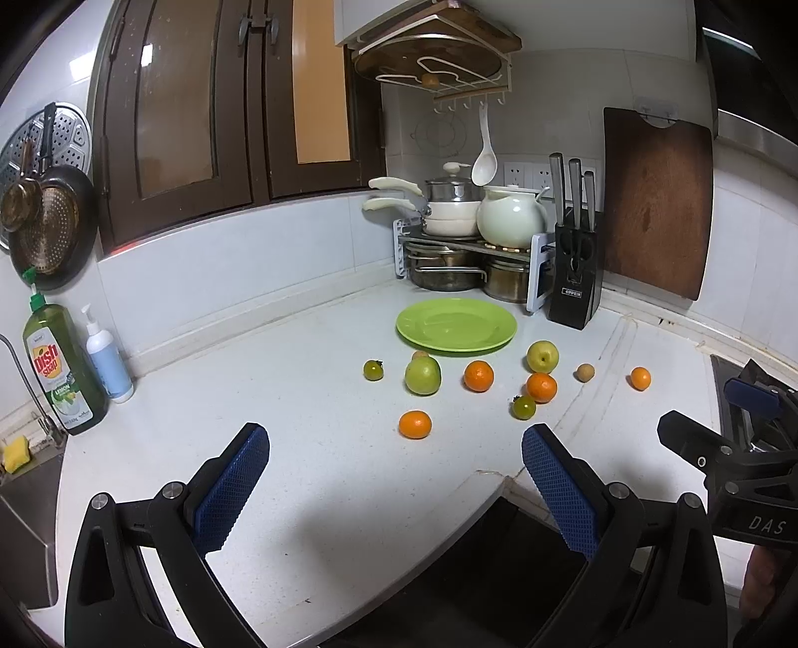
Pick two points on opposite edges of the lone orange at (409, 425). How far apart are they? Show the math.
Physical size: about 3.7 cm
Edges: (398, 425), (431, 425)
Size in the image = 431 - 398 = 33 px
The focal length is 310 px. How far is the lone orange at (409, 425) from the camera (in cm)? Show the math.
Depth = focal length * physical size / size in the image = 310 * 3.7 / 33 = 34.8 cm
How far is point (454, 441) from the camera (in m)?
0.324
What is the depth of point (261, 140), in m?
0.549
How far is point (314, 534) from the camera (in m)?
0.227
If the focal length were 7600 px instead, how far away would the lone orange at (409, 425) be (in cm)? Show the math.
Depth = focal length * physical size / size in the image = 7600 * 3.7 / 33 = 852.1 cm
